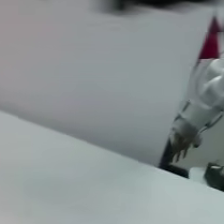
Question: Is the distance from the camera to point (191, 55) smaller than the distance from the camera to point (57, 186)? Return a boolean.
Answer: false

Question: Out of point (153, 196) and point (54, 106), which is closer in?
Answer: point (153, 196)

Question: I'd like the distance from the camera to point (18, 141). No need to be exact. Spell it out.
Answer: twenty-nine inches

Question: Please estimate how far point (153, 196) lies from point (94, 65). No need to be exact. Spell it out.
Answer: eight inches

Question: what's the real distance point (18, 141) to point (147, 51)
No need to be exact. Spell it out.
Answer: eight inches

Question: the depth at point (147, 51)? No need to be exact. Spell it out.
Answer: thirty-one inches

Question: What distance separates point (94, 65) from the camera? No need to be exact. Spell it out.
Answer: thirty-two inches

